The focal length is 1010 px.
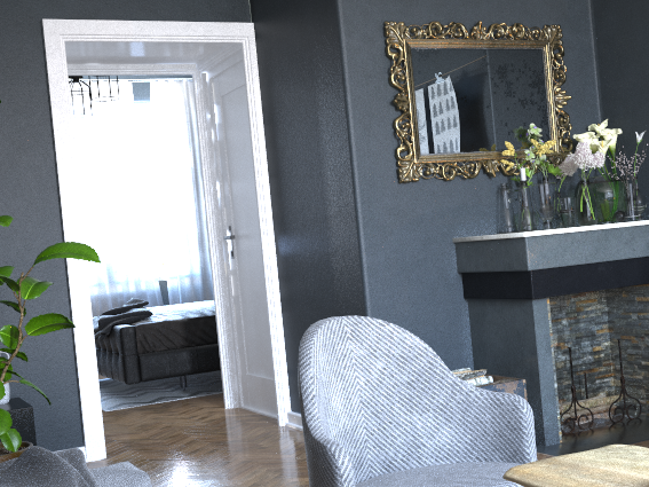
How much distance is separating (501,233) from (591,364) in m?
0.88

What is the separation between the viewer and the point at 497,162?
5047 millimetres

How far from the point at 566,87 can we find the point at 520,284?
1318 mm

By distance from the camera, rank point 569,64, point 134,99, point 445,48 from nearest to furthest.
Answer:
point 445,48 → point 569,64 → point 134,99

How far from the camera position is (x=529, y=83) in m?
5.17

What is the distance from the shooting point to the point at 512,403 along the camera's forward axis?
253 centimetres

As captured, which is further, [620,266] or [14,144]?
[14,144]

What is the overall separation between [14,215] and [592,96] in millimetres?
3061

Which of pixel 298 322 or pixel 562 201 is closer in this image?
pixel 562 201

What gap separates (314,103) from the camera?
5.11 meters

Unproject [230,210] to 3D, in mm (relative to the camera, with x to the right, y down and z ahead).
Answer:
(-589, -209, 6482)

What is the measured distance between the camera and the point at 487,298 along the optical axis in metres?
4.79

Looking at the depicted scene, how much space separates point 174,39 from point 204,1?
29cm

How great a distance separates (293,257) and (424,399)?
297 centimetres

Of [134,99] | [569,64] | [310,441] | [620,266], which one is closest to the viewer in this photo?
[310,441]

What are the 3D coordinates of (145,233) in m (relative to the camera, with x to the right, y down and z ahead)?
(-1.74, -0.10, 10.12)

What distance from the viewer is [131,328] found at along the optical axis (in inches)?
284

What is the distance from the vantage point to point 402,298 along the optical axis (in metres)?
4.84

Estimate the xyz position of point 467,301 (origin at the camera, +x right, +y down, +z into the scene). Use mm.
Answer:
(709, 289, 4989)

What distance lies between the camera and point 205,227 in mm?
10352

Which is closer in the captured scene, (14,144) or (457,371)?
(457,371)

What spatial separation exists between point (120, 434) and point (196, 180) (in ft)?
15.2

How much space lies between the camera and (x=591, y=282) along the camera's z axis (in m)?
4.58
